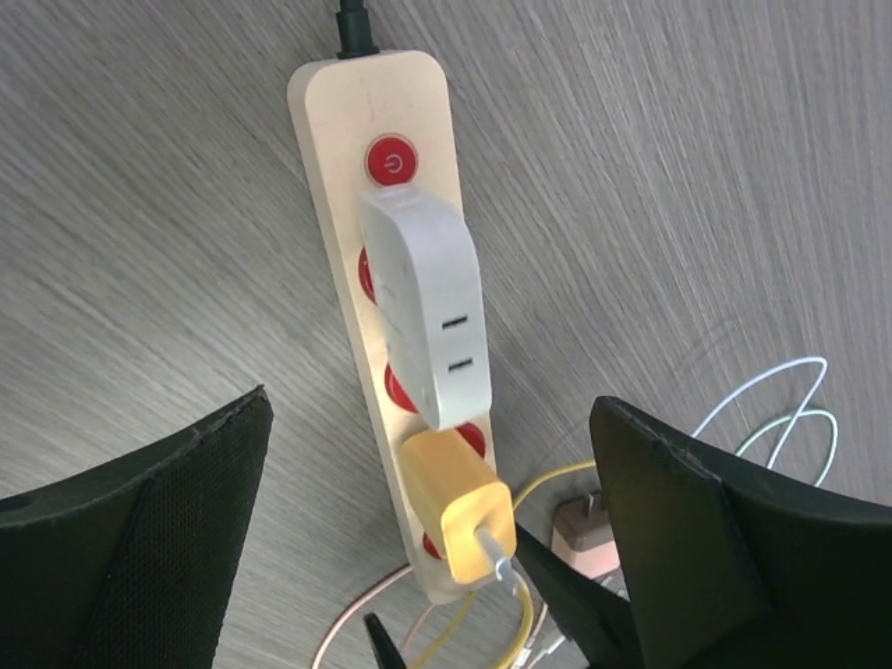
Measuring distance in pixels from the image's bottom edge, which of the yellow plug or the white adapter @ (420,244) is closer?
The yellow plug.
Picture a shutter sliding up over the image from the bottom. Which gets covered first: the yellow plug or the cream power strip?
The yellow plug.
